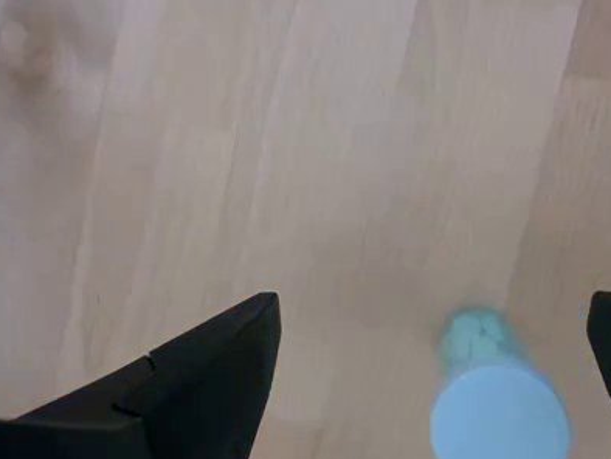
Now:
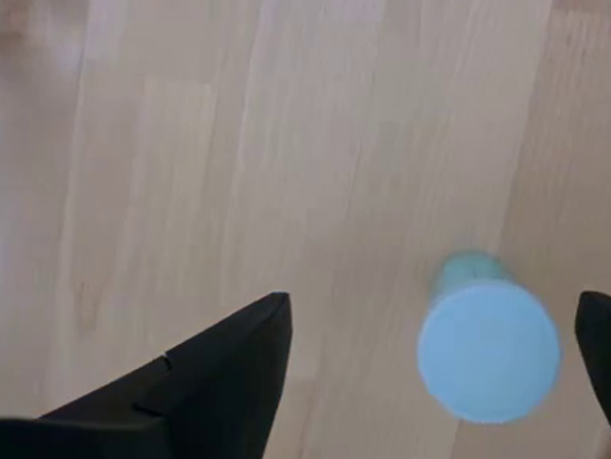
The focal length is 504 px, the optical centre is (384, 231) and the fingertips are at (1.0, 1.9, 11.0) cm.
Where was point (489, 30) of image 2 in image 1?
[502, 91]
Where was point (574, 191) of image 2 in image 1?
[581, 252]
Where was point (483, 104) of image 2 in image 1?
[494, 162]
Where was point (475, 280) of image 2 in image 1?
[483, 345]
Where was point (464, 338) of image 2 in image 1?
[475, 417]
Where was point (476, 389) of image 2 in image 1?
out of view
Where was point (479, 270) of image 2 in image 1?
[487, 329]
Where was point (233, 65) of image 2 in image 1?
[252, 115]
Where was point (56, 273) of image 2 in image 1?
[67, 309]
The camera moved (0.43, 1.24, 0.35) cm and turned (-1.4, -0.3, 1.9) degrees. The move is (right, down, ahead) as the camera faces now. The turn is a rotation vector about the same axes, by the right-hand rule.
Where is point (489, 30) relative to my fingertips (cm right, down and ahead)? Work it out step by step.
In image 1: (502, 91)
Lens distortion: small
Without the rotation = (502, 91) rotated by (1.4, 0.3, -1.9) degrees = (501, 74)
Disparity in y = 74 - 30 = 44 px
Pixels from centre = 74 - 231 = -157 px
Depth = (focal length * move down - pixels from centre * move ahead) / disparity = (504 * 1.24 - (-157) * 0.35) / 44 = (624.96 - (-54.95)) / 44 = 679.91 / 44 = 15.5 cm
Right of the camera = (x - centre x) * depth / focal length = (489 - 384) * 15.5 / 504 = 3.2 cm
Down from the camera = (y - centre y) * depth / focal length = (30 - 231) * 15.5 / 504 = -6.2 cm
Offset = (right, down, depth) - fingertips = (3.2, -6.2, 15.5) - (1.0, 1.9, 11.0) = (2.2, -8.1, 4.5) cm
Is that point where the fingertips would close? no
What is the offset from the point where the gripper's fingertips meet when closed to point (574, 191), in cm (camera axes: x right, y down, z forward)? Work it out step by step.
In image 1: (581, 252)
Lens distortion: small
Without the rotation = (581, 252) rotated by (1.4, 0.3, -1.9) degrees = (584, 233)
Disparity in y = 233 - 191 = 42 px
Pixels from centre = 233 - 231 = 2 px
Depth = (focal length * move down - pixels from centre * move ahead) / disparity = (504 * 1.24 - 2 * 0.35) / 42 = (624.96 - 0.7) / 42 = 624.26 / 42 = 14.9 cm
Right of the camera = (x - centre x) * depth / focal length = (574 - 384) * 14.9 / 504 = 5.6 cm
Down from the camera = (y - centre y) * depth / focal length = (191 - 231) * 14.9 / 504 = -1.2 cm
Offset = (right, down, depth) - fingertips = (5.6, -1.2, 14.9) - (1.0, 1.9, 11.0) = (4.6, -3.1, 3.9) cm
Is that point where the fingertips would close? no
